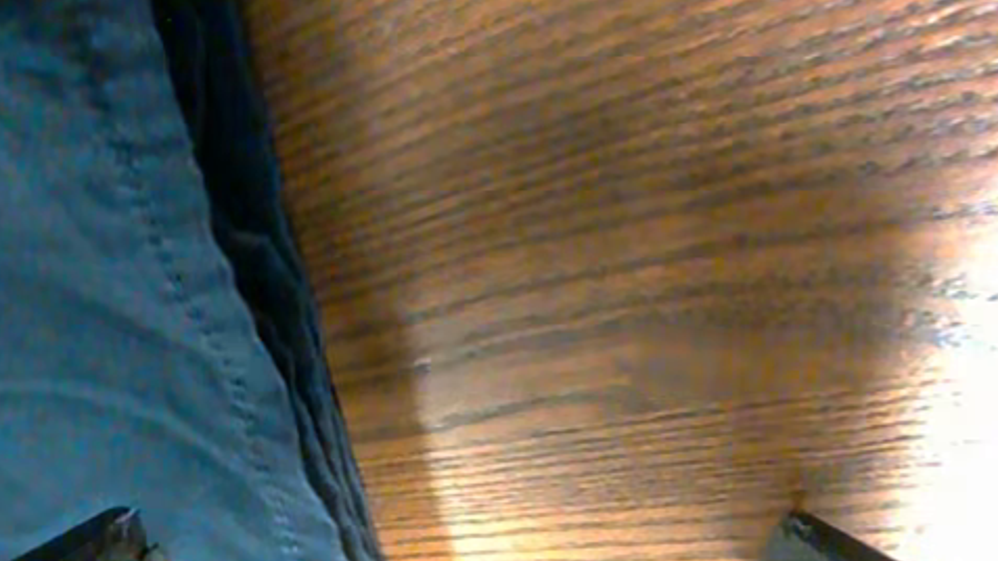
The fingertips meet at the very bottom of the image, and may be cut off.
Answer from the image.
<question>From the tips of the fingers, how far forward along the approach axis is the grey garment at (38, 382)?
1) 2.1 in
2) 4.5 in</question>
<answer>1</answer>
<question>distance left right from fingers to the grey garment at (38, 382)?
1) left 3.6 in
2) right 3.6 in</question>
<answer>1</answer>
